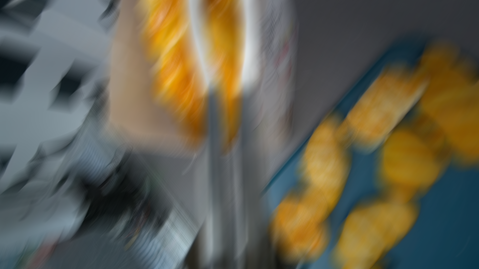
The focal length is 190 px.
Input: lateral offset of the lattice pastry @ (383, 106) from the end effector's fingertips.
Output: right 21.1 cm
